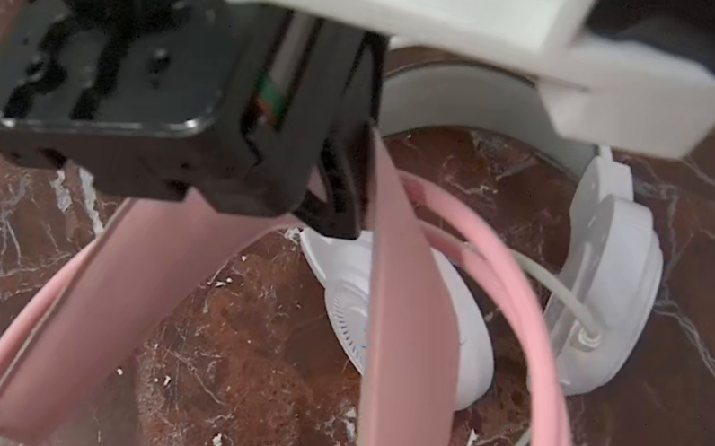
> camera to the pink headband strap near x=396, y=378 distance pls
[A] 129 mm [B] 279 mm
A
> How far from the camera would you say the spot at pixel x=41, y=345 is?
[A] 328 mm [B] 598 mm [C] 180 mm
C
> Estimate how far from the lens the spot at pixel x=561, y=192 is.
[A] 405 mm [B] 283 mm
A
> I want to know how far the spot at pixel x=605, y=348 is from the camera.
[A] 268 mm [B] 56 mm [C] 25 mm [D] 122 mm
A
> Can you tell how far the spot at pixel x=127, y=265 is from the camera?
[A] 186 mm [B] 398 mm [C] 87 mm [D] 41 mm
A
> i need the depth for the spot at pixel x=313, y=117
[A] 284 mm [B] 123 mm [C] 187 mm
B
> I'd like the distance from the camera to the spot at pixel x=171, y=6.
[A] 118 mm [B] 11 mm [C] 54 mm [D] 25 mm
A
